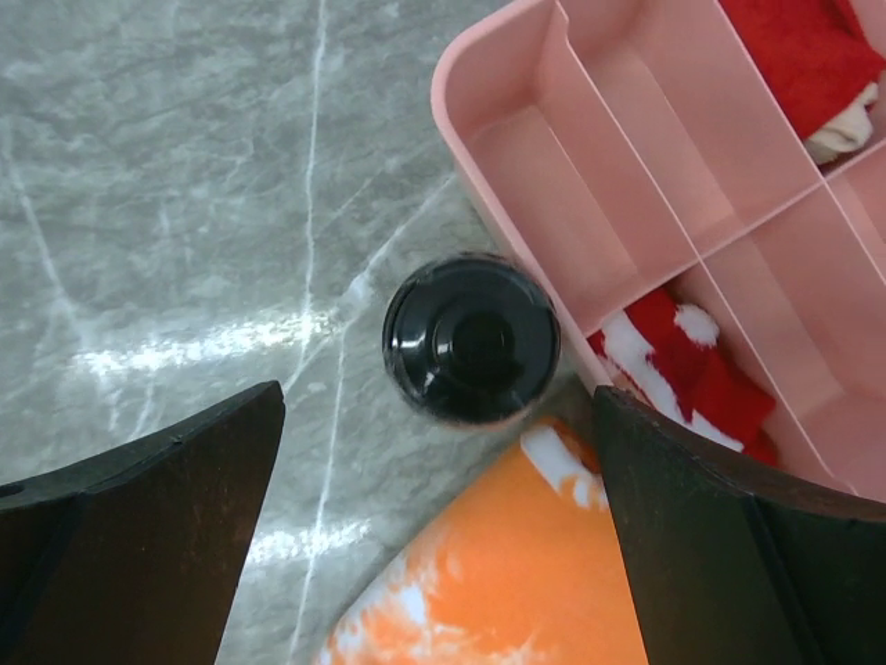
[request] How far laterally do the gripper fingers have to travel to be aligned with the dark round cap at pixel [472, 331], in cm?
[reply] right 1.1cm
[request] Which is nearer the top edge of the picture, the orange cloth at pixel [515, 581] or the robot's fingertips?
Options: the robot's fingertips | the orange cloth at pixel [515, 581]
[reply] the robot's fingertips
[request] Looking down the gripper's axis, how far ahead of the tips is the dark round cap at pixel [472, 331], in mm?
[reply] 23mm
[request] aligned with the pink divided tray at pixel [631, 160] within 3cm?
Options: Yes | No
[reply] No
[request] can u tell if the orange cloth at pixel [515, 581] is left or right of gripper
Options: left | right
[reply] right
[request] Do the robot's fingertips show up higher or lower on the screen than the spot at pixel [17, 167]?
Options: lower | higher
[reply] lower
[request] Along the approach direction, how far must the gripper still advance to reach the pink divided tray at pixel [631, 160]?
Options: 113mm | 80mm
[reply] 113mm
